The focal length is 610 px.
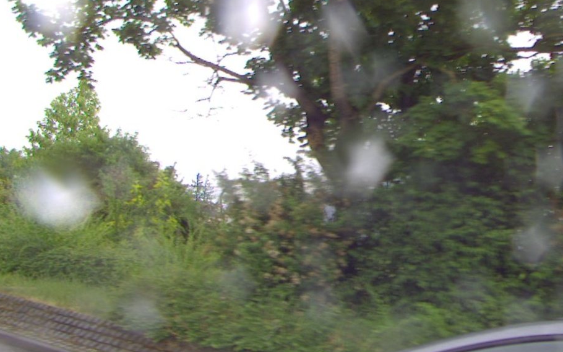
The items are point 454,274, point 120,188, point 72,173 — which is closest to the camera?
point 454,274

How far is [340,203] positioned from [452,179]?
1571 mm

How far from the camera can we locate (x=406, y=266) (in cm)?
684

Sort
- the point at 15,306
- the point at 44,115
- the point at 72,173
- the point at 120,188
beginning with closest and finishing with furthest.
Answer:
the point at 15,306
the point at 120,188
the point at 72,173
the point at 44,115

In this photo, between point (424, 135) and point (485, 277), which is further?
point (424, 135)

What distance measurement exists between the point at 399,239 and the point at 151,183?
11718 millimetres

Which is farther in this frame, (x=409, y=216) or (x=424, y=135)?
(x=424, y=135)

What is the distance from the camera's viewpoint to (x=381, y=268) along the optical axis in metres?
7.85

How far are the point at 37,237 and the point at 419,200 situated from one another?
903 cm

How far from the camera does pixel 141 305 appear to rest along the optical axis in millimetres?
8103

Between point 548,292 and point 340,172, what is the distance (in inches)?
121

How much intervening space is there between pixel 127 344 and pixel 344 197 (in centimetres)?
325

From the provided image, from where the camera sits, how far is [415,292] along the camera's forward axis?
704 centimetres

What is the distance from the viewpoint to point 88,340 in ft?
26.7

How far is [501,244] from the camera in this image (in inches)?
254

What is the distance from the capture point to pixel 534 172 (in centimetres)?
677

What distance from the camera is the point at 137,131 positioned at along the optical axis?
21.1m

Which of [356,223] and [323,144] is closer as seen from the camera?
[356,223]

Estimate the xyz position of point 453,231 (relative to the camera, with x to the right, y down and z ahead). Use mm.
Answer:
(1976, 595, 6844)

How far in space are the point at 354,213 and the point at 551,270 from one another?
2.60 meters

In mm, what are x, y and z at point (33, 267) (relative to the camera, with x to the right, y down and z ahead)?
(-4720, 1743, 12532)

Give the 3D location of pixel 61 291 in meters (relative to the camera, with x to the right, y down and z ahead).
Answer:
(-3.48, 1.81, 10.28)

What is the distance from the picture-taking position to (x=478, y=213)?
680 cm
